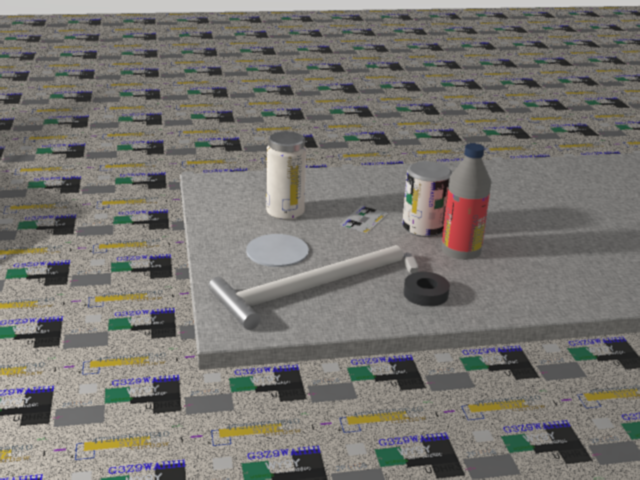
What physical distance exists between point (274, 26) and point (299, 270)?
4.279 meters

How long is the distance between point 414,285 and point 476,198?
176mm

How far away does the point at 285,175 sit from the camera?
1.448 meters

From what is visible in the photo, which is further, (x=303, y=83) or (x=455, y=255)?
(x=303, y=83)

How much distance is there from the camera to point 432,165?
4.751 feet

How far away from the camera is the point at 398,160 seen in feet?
12.076

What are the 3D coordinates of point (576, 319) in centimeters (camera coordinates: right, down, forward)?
(37.2, 11.5, 126.0)

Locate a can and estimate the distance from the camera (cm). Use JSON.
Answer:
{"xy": [426, 198], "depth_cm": 142.0}

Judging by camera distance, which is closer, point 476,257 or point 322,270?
point 322,270

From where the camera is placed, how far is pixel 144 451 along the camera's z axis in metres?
2.116

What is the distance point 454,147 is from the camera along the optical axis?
3823 millimetres

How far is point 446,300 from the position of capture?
4.230 feet

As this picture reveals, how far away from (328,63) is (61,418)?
9.960 feet

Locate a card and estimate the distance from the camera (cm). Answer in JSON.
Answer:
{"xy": [364, 219], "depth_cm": 150.6}

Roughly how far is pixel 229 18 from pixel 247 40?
0.488m

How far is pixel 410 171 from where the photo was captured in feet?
4.682

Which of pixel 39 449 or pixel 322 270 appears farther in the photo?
pixel 39 449

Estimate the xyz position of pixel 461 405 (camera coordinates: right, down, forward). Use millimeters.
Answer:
(376, 440, 2305)

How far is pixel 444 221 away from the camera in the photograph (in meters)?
1.458
